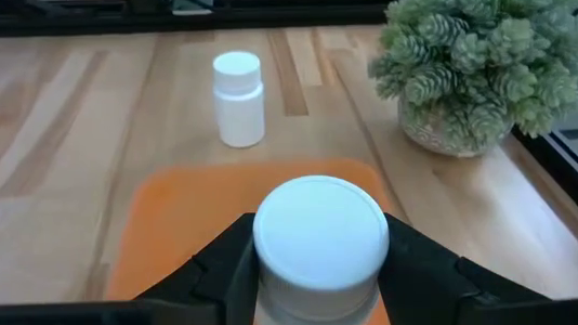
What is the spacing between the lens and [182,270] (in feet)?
0.225

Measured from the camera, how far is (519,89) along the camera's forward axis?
20.8 cm

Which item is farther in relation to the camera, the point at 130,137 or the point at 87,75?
the point at 87,75

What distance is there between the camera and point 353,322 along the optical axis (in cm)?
10.0

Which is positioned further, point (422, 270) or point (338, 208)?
point (338, 208)

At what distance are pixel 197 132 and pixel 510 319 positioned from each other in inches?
11.81

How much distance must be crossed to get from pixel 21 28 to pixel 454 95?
51.5cm

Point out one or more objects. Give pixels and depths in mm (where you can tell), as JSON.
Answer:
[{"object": "white pill bottle", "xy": [320, 245], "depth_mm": 91}, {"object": "basket", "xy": [180, 229]}, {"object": "cap", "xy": [314, 303], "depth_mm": 89}]

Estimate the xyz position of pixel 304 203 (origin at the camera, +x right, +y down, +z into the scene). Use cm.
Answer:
(0.5, 1.2, 10.1)

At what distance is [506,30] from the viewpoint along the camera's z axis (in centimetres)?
20.1

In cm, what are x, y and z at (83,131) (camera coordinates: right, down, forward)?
(-18.7, -2.8, 32.0)

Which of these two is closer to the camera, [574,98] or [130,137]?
[574,98]

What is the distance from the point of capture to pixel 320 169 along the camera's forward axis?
0.668ft

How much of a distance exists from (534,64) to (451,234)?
12.2 cm

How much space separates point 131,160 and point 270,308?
0.777ft

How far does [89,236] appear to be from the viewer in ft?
0.788

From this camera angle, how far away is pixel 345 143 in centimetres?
31.6

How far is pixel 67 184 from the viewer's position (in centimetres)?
27.3
